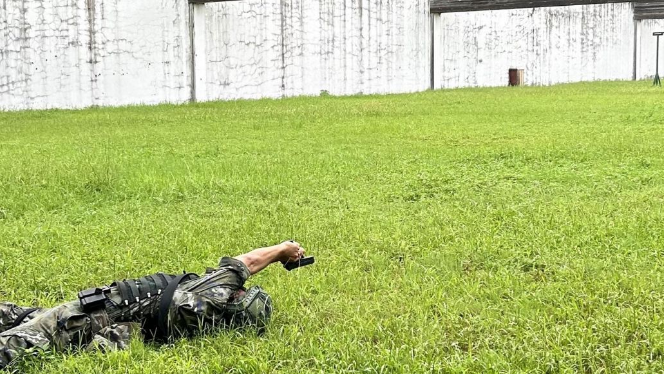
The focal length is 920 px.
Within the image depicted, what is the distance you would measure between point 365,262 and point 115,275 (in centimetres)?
156

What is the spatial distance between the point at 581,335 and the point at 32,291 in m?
3.18

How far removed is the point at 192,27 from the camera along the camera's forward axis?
2539 cm

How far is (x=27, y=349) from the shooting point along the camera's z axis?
14.0 ft

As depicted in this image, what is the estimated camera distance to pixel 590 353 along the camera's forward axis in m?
4.07

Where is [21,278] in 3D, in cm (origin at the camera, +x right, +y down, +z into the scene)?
(-187, 56, 582)

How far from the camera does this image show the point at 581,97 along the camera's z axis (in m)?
24.9

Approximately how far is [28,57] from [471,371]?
1986cm

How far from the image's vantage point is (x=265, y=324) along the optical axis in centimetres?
469

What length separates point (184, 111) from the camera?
20860 mm

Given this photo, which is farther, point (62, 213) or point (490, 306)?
point (62, 213)

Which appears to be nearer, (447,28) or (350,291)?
(350,291)

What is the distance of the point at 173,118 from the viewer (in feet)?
60.9

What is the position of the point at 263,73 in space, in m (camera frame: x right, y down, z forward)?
(-1.95, -3.27, 27.08)

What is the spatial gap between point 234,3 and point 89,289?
2220 cm

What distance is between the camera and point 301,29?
27.6 metres

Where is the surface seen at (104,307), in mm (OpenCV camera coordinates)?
(-1082, 576, 4552)

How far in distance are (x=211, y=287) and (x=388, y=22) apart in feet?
85.4

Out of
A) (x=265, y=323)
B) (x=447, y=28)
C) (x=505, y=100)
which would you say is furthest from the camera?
(x=447, y=28)

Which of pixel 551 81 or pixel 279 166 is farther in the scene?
pixel 551 81

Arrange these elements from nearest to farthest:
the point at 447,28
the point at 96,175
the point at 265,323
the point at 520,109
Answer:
the point at 265,323, the point at 96,175, the point at 520,109, the point at 447,28

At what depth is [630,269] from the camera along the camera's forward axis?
18.3 feet

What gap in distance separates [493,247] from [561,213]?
4.90 feet
